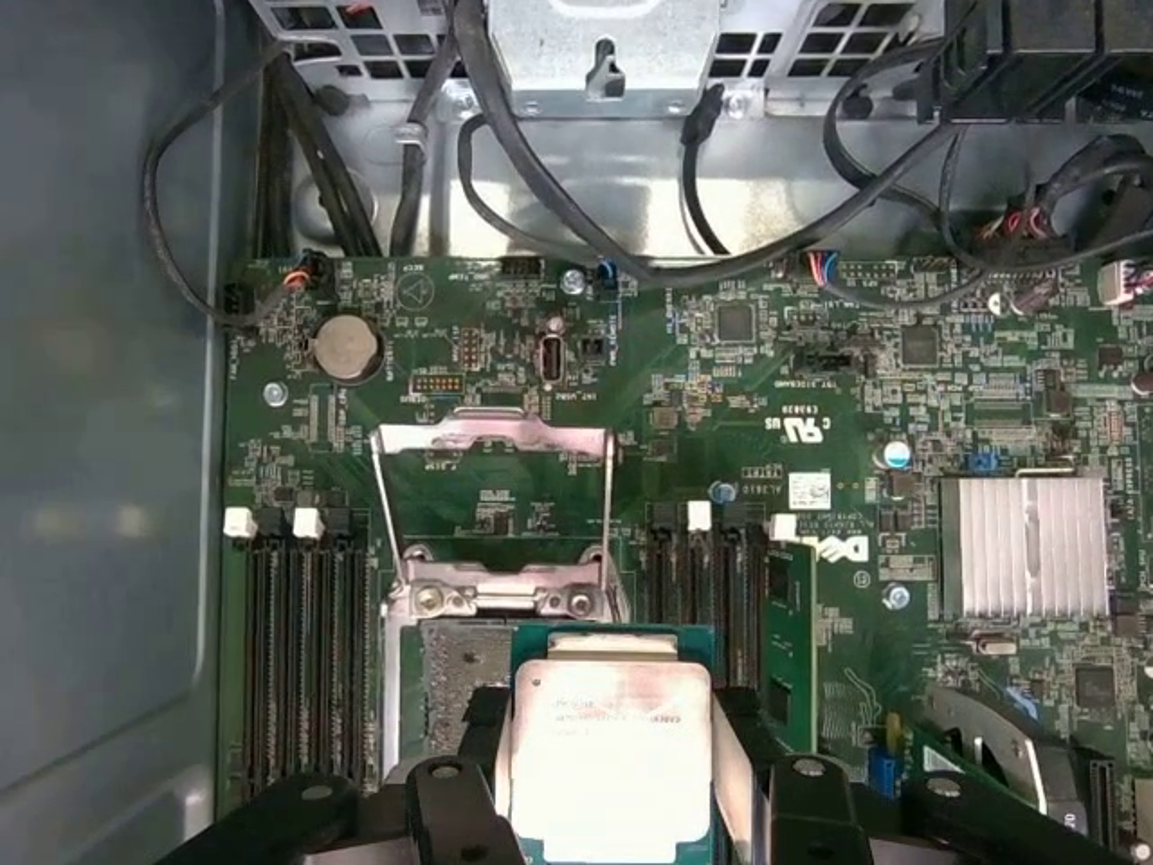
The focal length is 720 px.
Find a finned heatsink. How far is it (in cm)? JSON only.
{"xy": [1022, 543], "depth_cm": 21.0}
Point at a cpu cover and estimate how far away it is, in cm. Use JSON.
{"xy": [490, 431], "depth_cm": 22.1}
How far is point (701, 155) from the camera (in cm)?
24.4
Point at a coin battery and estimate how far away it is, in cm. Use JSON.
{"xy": [346, 348], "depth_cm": 22.2}
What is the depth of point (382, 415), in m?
0.23
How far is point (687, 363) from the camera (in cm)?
22.6
